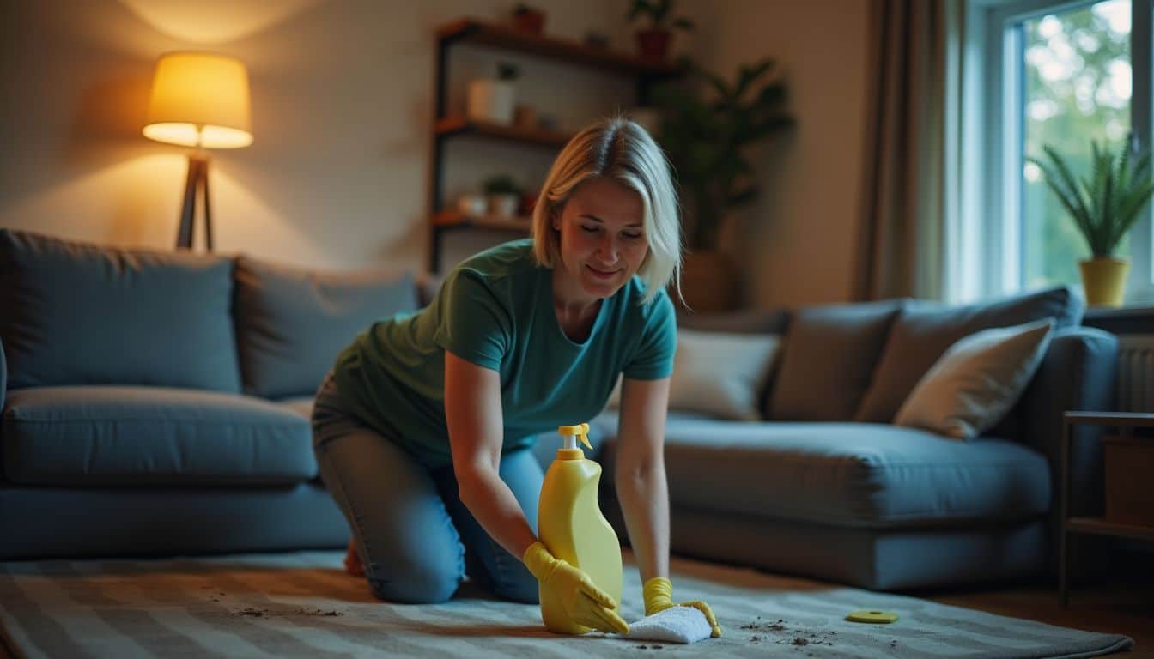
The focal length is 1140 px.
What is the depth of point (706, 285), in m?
4.422
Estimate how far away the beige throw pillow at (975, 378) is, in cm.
277.9
